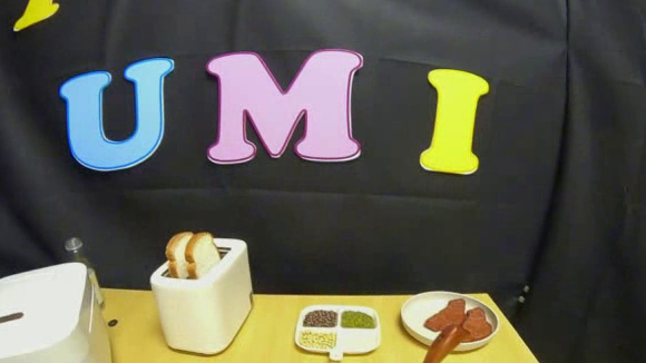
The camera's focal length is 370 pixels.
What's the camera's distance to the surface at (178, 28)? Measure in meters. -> Depth: 0.778 m.
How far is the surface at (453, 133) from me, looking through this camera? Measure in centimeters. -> I'd estimate 85.1 cm.
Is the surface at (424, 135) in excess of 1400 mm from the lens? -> no
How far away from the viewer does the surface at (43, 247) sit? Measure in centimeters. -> Estimated at 79.4 cm.
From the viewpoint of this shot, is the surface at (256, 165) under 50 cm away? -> no
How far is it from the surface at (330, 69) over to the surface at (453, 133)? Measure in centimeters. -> The distance is about 34.5 cm.
